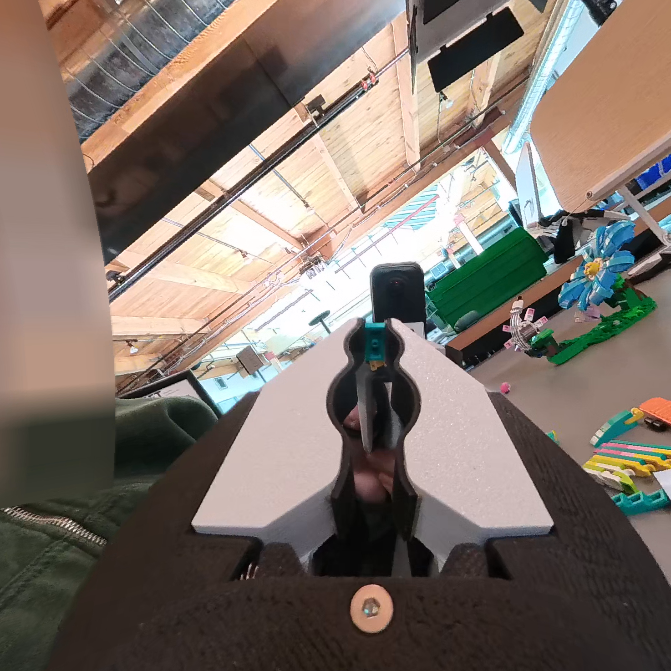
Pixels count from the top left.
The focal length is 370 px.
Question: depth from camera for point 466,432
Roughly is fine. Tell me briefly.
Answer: The camera is separated from point 466,432 by 8 centimeters.

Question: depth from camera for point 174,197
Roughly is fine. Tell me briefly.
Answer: The camera is separated from point 174,197 by 257 centimeters.

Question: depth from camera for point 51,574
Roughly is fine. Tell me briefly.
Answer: The camera is separated from point 51,574 by 18 centimeters.

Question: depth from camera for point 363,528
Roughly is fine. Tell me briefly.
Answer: The camera is separated from point 363,528 by 28 centimeters.

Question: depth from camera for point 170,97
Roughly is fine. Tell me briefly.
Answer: The camera is separated from point 170,97 by 247 centimeters.

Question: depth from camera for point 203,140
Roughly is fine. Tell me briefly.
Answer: The camera is separated from point 203,140 by 247 centimeters.

